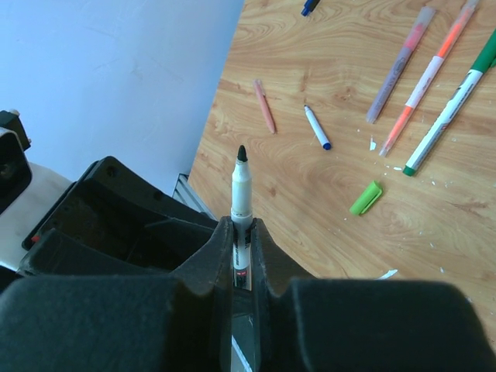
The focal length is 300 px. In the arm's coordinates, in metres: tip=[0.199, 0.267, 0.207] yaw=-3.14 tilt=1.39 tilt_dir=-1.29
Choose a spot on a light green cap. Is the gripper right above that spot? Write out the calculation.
Light green cap: at (373, 191)
Going straight down, the gripper lands at: (431, 256)
Gap right in the picture ≈ -0.039 m
Gap up in the picture ≈ 0.069 m
Picture right, in the arm's axes = (cos(yaw), sin(yaw)) = (cos(-3.14), sin(-3.14)) = (-1.000, -0.002)
Picture up, in the arm's axes = (-sin(yaw), cos(yaw)) = (0.002, -1.000)
Move = gap right × picture right + gap up × picture up = -0.039 × (-1.000, -0.002) + 0.069 × (0.002, -1.000) = (0.039, -0.069) m
New position = tip + move = (0.199, 0.267) + (0.039, -0.069) = (0.238, 0.198) m
Distance to move = √(0.039² + (-0.069)²) = 0.079 m
Lined up (within 0.02 m)? 0.079 ≥ 0.02, so no
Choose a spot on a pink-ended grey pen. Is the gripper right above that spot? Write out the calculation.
Pink-ended grey pen: at (426, 15)
Going straight down, the gripper lands at: (431, 256)
Gap right in the picture ≈ 0.049 m
Gap up in the picture ≈ 0.226 m
Picture right, in the arm's axes = (cos(yaw), sin(yaw)) = (cos(-3.14), sin(-3.14)) = (-1.000, -0.002)
Picture up, in the arm's axes = (-sin(yaw), cos(yaw)) = (0.002, -1.000)
Move = gap right × picture right + gap up × picture up = 0.049 × (-1.000, -0.002) + 0.226 × (0.002, -1.000) = (-0.049, -0.226) m
New position = tip + move = (0.199, 0.267) + (-0.049, -0.226) = (0.150, 0.041) m
Distance to move = √((-0.049)² + (-0.226)²) = 0.231 m
Lined up (within 0.02 m)? 0.231 ≥ 0.02, so no
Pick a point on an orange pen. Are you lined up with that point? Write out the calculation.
Orange pen: at (414, 102)
Going straight down, the gripper lands at: (431, 256)
Gap right in the picture ≈ 0.019 m (measured parallel to the ground, though from here the point appears left of the landing spot)
Gap up in the picture ≈ 0.142 m
Picture right, in the arm's axes = (cos(yaw), sin(yaw)) = (cos(-3.14), sin(-3.14)) = (-1.000, -0.002)
Picture up, in the arm's axes = (-sin(yaw), cos(yaw)) = (0.002, -1.000)
Move = gap right × picture right + gap up × picture up = 0.019 × (-1.000, -0.002) + 0.142 × (0.002, -1.000) = (-0.019, -0.142) m
New position = tip + move = (0.199, 0.267) + (-0.019, -0.142) = (0.180, 0.125) m
Distance to move = √((-0.019)² + (-0.142)²) = 0.143 m
Lined up (within 0.02 m)? 0.143 ≥ 0.02, so no
